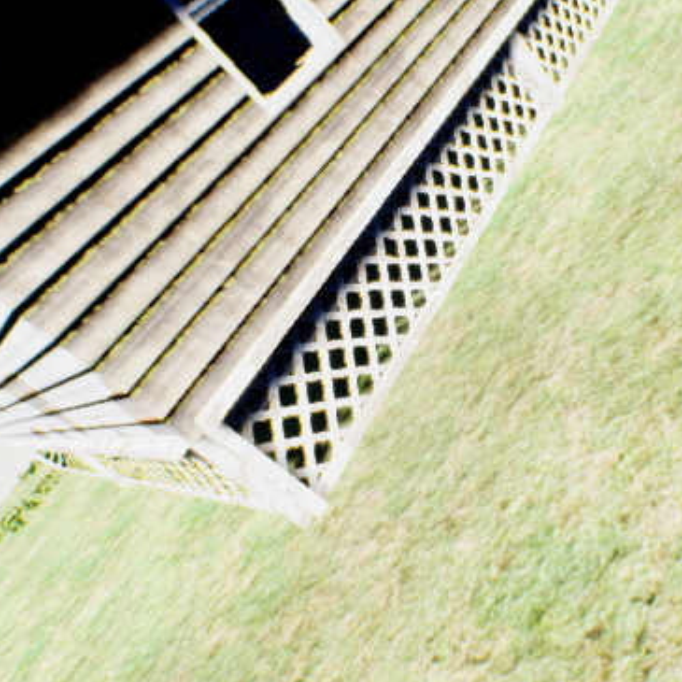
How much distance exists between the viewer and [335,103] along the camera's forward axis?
15.2 feet

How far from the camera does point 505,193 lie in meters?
5.65

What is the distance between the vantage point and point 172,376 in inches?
147

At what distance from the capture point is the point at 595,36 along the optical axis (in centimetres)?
692

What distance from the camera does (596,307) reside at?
338 cm

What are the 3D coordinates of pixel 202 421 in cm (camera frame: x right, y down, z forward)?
(-79, 47, 368)

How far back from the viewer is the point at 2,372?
5274mm

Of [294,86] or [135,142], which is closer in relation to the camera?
[135,142]

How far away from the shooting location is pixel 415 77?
512 centimetres

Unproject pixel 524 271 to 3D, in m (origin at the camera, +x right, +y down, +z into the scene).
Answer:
(1.38, -0.52, 4.32)

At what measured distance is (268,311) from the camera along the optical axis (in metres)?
4.11

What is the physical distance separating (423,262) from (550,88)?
112 inches

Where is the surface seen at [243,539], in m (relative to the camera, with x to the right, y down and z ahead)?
(-0.71, 1.50, 4.73)

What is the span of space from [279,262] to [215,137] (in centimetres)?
91

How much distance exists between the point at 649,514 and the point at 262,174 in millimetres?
3214

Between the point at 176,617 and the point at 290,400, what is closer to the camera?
the point at 176,617

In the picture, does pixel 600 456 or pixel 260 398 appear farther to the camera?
pixel 260 398

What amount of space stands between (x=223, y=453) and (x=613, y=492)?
2409 millimetres

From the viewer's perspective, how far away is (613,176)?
169 inches

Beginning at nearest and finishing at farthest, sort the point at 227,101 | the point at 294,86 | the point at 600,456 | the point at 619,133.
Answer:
the point at 600,456
the point at 227,101
the point at 294,86
the point at 619,133

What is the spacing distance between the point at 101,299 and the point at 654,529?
10.0ft

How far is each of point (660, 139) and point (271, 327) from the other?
10.3ft

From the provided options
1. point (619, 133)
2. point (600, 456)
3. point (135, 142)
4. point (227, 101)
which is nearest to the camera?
point (600, 456)
